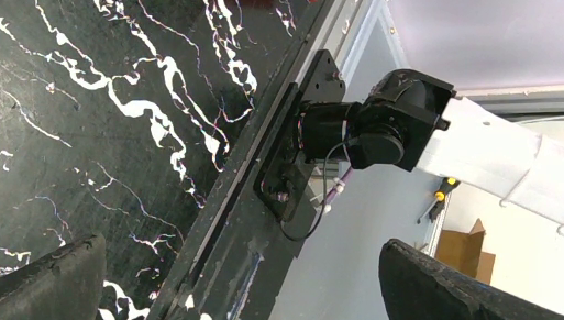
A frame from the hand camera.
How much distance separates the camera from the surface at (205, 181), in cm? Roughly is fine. 41 centimeters
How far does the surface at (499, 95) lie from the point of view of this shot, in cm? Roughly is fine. 76 centimeters
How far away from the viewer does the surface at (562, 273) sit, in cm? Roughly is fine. 239 centimeters
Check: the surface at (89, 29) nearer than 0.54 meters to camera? yes
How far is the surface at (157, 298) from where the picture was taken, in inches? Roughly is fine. 14 inches
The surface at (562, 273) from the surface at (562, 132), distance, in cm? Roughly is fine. 200 centimeters
